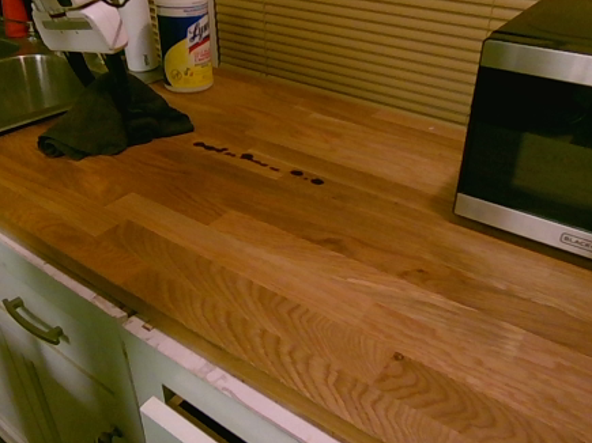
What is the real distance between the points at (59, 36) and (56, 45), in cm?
3.0
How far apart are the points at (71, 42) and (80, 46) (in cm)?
2.4
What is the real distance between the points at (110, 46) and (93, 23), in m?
0.040
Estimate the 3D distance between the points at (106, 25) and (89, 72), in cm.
16.7
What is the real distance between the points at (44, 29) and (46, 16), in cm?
3.6
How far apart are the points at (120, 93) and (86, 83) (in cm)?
9.1
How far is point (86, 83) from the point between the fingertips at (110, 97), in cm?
5.0
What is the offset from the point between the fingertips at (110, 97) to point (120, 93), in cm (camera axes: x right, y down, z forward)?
3.1, 0.1, -4.4
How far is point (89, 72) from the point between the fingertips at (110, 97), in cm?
5.8
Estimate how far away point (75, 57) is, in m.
0.921
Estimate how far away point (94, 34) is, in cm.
81.9
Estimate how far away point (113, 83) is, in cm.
88.9
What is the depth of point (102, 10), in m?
0.799
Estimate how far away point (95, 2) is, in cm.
80.0
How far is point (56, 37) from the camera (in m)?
0.893
